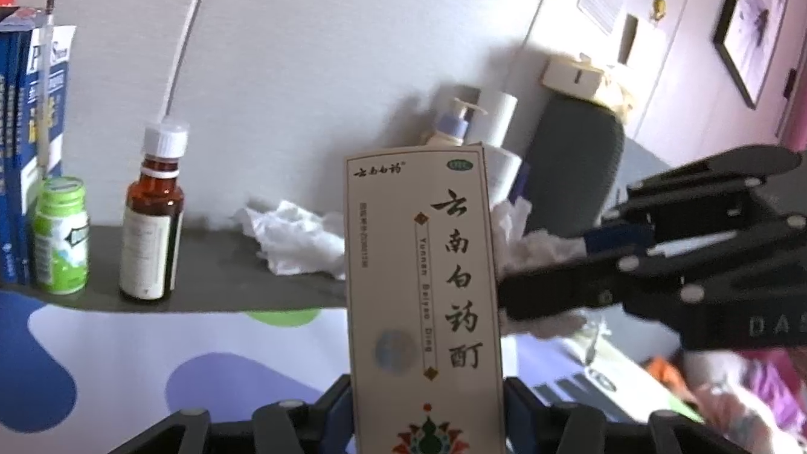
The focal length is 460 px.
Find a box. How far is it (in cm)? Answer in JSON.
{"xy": [426, 324], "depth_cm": 14.7}
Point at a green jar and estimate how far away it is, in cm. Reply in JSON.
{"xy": [61, 236], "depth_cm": 23.4}
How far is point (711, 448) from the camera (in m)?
0.07
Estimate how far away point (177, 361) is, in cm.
25.4
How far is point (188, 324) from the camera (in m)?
0.29
